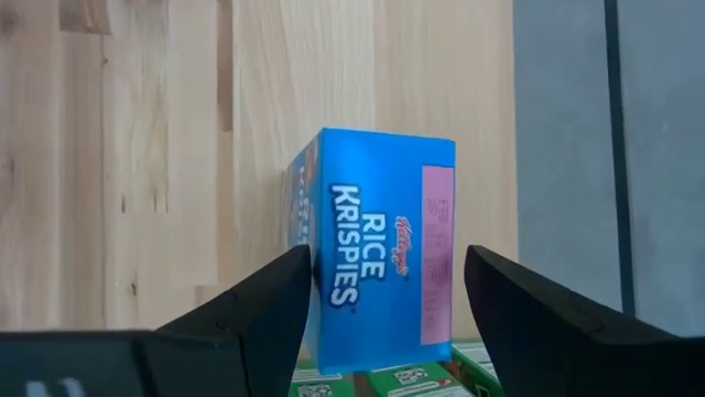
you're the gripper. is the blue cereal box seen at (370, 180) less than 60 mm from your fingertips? Yes.
